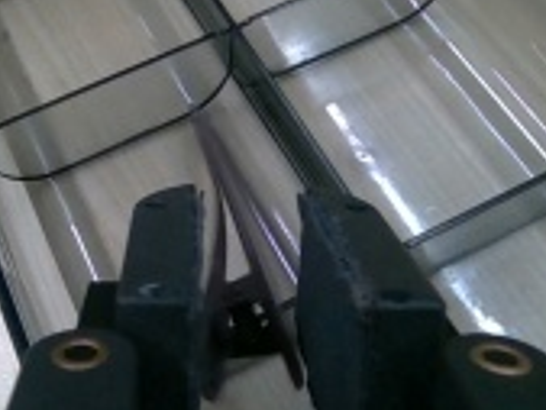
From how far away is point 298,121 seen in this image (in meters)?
0.16

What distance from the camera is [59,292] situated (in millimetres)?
147

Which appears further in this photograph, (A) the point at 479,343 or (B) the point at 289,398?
(B) the point at 289,398

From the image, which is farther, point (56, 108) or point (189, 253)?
point (56, 108)

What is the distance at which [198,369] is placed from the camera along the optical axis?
74 millimetres

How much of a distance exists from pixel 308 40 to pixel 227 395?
8.6 centimetres

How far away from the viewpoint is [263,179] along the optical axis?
160 mm

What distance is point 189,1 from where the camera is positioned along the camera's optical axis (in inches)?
7.07

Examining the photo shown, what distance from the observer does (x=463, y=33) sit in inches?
7.16

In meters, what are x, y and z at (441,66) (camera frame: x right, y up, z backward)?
(0.040, 0.034, -0.177)

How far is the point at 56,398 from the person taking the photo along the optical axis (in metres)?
0.06

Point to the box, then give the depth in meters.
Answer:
(531, 288), 0.152 meters

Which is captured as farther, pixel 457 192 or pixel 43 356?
pixel 457 192

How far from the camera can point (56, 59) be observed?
6.85 inches

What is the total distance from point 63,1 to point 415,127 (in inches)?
3.81

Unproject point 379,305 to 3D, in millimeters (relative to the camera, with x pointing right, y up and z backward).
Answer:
(10, -10, -71)

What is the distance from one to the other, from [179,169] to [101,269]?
2.9 centimetres

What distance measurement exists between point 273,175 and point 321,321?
7.8cm
